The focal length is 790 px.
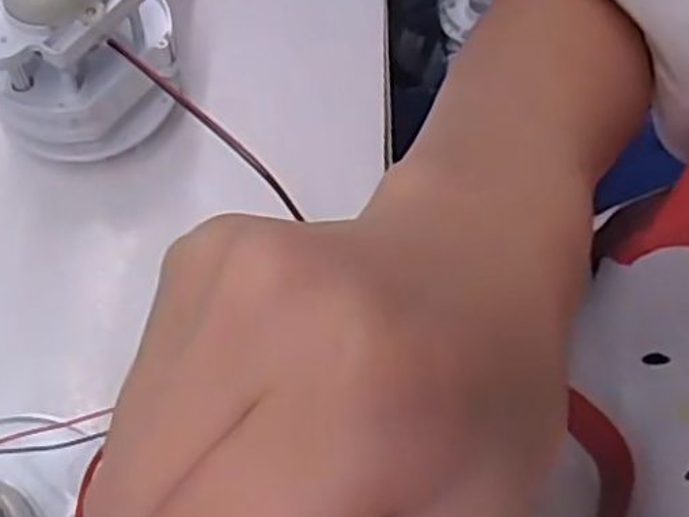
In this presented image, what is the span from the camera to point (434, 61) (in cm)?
62.4

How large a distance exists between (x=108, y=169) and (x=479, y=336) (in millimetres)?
190

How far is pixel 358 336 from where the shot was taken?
0.357 ft

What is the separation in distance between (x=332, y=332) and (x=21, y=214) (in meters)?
0.199

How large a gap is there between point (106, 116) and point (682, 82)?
0.189 m

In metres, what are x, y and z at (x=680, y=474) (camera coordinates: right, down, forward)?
(0.113, 0.072, 0.313)

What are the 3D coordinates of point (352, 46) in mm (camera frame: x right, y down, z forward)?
(3, -92, 341)

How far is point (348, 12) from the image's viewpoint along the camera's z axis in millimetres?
342

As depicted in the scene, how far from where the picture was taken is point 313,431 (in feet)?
0.343

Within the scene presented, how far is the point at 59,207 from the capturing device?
0.898 ft

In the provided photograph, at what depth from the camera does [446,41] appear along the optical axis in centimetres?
64.9

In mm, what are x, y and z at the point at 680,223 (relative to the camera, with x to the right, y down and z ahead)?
(99, -12, 262)

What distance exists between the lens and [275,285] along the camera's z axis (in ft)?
0.366

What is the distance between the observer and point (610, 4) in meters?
0.267

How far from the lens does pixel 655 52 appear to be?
0.267 metres

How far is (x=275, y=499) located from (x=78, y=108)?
188 mm
